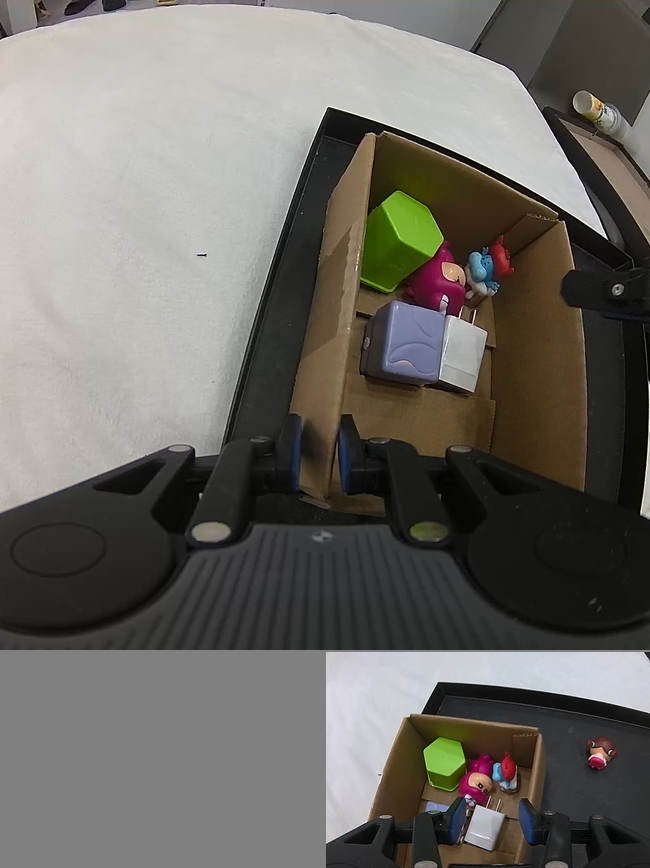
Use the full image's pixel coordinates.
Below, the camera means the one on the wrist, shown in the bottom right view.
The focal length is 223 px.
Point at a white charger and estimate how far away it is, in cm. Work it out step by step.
Location: (484, 830)
Endpoints: (472, 817), (501, 827)
Span in the image = √((501 − 472)² + (827 − 817)²) = 31 px
Real span ≈ 3.5 cm
Distance = focal length × real span / span in the image = 223 × 3.5 / 31 = 25.2 cm
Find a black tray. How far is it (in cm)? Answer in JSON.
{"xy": [635, 791], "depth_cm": 25.8}
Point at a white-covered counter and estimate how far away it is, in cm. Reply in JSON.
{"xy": [456, 657], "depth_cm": 42.6}
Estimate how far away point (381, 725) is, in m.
0.374
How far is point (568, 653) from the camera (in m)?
0.387
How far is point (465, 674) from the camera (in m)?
0.398
